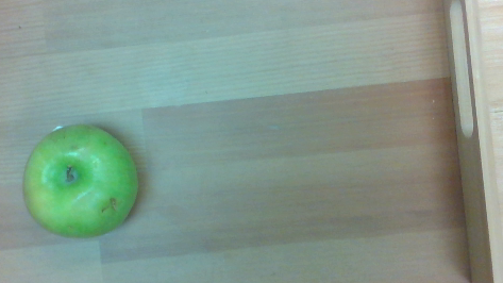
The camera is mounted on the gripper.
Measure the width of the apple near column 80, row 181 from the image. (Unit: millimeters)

67 millimeters

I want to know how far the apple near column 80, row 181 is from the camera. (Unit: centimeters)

37.5 centimeters

